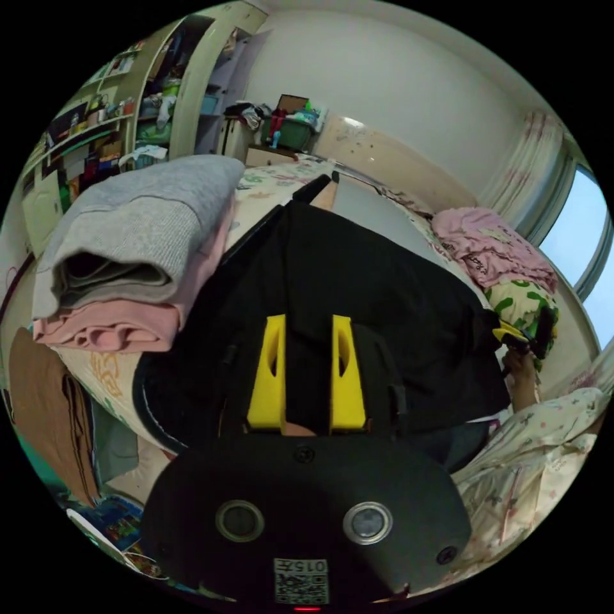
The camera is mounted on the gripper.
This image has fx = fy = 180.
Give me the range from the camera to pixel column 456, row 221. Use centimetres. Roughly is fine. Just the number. 98
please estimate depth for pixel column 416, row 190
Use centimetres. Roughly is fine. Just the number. 173
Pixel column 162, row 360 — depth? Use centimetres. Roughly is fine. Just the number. 13
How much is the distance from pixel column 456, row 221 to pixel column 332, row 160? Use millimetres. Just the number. 1594
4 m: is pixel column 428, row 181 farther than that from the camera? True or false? False
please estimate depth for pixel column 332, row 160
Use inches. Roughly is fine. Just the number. 66
